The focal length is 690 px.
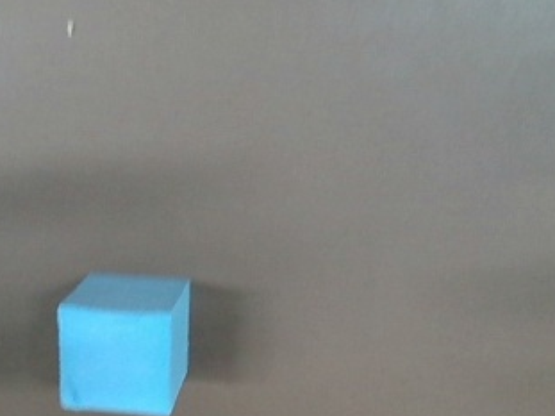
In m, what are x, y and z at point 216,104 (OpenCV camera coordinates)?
(-0.034, -0.056, 0.378)

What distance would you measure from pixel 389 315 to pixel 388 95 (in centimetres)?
12.1

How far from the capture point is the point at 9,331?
404mm

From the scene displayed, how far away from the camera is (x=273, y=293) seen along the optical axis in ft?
1.31

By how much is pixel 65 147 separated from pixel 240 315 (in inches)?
5.49

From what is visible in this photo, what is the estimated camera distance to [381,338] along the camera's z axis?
0.40m

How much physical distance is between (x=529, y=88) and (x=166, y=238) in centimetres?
20.5

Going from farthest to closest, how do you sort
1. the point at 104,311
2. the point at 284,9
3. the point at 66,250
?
the point at 66,250, the point at 284,9, the point at 104,311

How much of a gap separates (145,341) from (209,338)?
0.07 m

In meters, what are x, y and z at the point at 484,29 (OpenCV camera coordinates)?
(0.102, -0.088, 0.369)

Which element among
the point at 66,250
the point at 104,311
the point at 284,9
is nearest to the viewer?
the point at 104,311

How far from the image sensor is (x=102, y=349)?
344mm

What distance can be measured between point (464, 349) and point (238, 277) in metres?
0.13

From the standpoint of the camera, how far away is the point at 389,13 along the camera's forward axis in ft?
1.21

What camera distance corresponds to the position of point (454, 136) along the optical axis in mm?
379

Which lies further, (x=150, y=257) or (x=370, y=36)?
(x=150, y=257)

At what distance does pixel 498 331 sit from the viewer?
1.310ft

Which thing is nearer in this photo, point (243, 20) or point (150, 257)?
point (243, 20)

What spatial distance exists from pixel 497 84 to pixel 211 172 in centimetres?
15.3

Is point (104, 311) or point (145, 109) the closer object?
point (104, 311)

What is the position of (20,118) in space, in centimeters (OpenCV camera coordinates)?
(-14.5, -5.1, 37.9)

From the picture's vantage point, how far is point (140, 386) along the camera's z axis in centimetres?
34.8

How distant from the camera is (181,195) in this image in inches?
15.27
